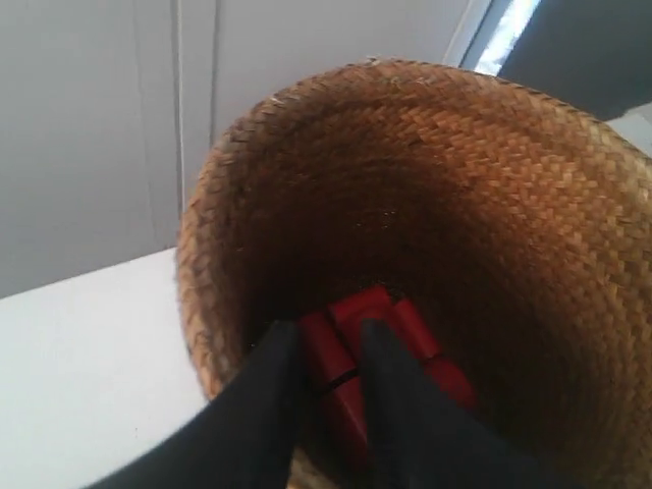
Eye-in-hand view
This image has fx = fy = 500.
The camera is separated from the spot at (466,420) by 76 mm.
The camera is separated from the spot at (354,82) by 294 mm.
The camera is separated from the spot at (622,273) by 291 mm.
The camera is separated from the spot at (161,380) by 407 mm.
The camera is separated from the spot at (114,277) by 458 mm.
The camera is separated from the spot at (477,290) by 391 mm.
